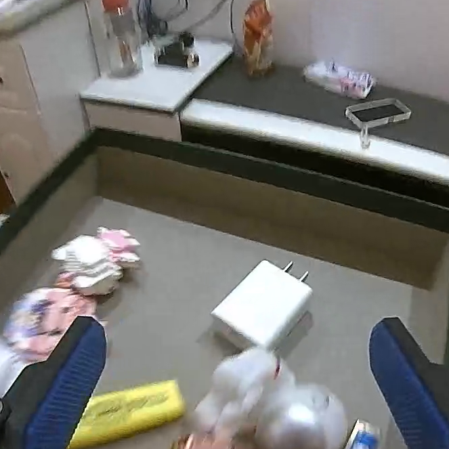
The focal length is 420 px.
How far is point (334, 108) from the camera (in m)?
1.01
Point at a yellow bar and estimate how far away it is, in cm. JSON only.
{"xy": [129, 405], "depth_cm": 20.4}
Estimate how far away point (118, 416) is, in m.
0.20
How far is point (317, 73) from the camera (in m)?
1.09
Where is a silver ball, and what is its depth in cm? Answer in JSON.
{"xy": [301, 422], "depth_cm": 17.0}
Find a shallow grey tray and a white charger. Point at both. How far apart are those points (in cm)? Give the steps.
Shallow grey tray: at (447, 267), depth ≈ 24.1 cm
White charger: at (262, 311), depth ≈ 23.5 cm
Gap in the image plane ≈ 12.1 cm
Depth gap = 24.1 − 23.5 = 0.6 cm
Distance = √(gap in the image plane² + depth gap²) = √(12.1² + 0.6²) = 12.1 cm
